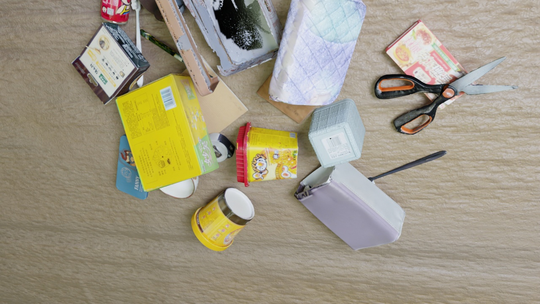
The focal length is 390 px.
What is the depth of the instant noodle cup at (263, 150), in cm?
81.5
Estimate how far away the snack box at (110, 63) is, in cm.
79.6
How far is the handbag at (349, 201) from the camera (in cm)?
83.0
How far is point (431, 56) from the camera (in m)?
0.68
